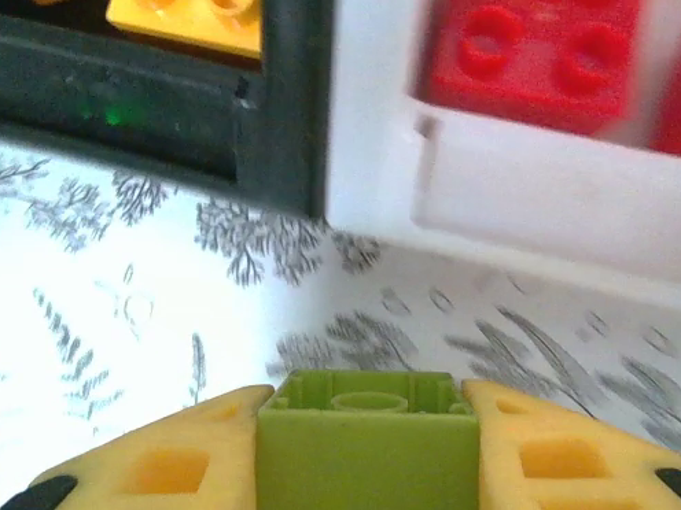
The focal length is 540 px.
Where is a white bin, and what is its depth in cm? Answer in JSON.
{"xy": [532, 202], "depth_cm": 8.4}
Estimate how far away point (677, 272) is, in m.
0.085
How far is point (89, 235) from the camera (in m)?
0.133
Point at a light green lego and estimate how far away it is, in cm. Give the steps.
Position in the image: (367, 462)
Opposite edges: (256, 453), (478, 453)
Span in the image = 478 - 256 = 222 px
True span ~ 2.9 cm
Depth = focal length * true span / span in the image = 540 * 2.9 / 222 = 7.1 cm
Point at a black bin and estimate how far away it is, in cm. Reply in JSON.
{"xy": [284, 44], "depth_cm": 7.3}
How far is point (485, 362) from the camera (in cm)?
11.9
